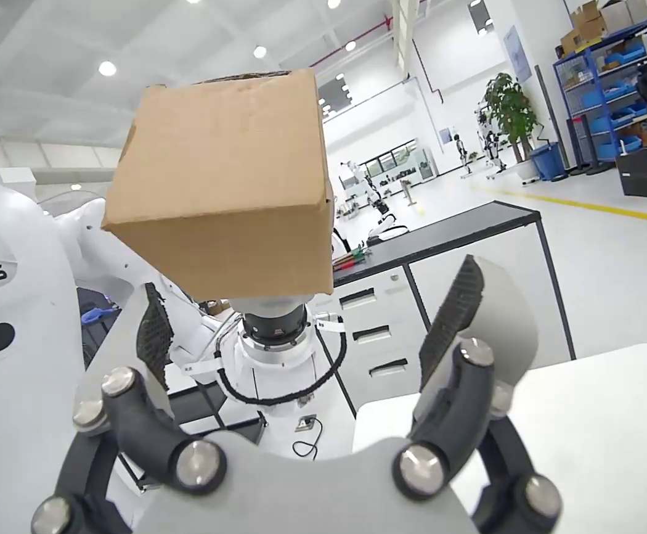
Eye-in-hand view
- Is the distance from the camera to the point at (157, 75) greater than the distance to the point at (408, 102)?
A. No
B. Yes
- A
- Distance of the point at (126, 2) from the lens?
A. 7.12 metres
B. 3.47 metres
C. 14.64 metres
- B
- What's the camera's distance to the point at (585, 102)?
A. 38.89 metres
B. 8.28 metres
C. 3.82 metres
D. 17.94 metres
- C
- Please identify which of the point at (432, 148) and the point at (568, 84) is nearest the camera.
A. the point at (432, 148)
B. the point at (568, 84)
- B
